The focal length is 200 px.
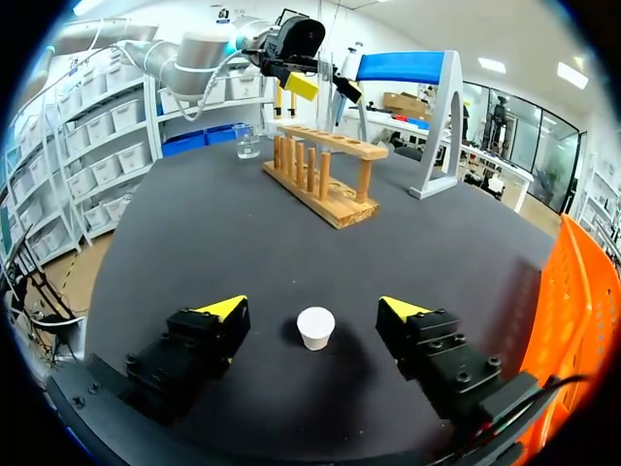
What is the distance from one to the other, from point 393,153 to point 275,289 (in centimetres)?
53.6

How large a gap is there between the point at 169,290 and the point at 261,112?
2406 millimetres

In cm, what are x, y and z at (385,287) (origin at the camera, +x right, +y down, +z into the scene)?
(5.9, 5.1, 15.9)

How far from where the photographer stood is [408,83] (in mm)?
2986

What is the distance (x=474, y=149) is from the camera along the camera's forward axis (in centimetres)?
129.6

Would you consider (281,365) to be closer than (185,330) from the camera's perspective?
No

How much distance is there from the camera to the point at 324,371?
10.4cm

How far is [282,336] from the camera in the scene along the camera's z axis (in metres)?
0.124

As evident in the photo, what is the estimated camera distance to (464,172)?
8.302 feet

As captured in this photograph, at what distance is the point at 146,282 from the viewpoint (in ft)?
0.482

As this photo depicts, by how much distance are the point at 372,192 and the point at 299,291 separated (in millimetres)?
212

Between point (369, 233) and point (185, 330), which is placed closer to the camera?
point (185, 330)

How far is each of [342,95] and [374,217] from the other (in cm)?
32.2

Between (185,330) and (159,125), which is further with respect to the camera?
(159,125)

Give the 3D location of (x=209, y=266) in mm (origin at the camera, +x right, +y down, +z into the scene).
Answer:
(-101, 38, 174)

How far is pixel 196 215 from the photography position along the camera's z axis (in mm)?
249

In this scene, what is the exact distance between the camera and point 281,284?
162 millimetres

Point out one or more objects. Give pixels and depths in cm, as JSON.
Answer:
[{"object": "table", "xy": [193, 243], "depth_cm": 20.0}, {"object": "small white stopper", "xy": [315, 327], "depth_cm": 10.6}]
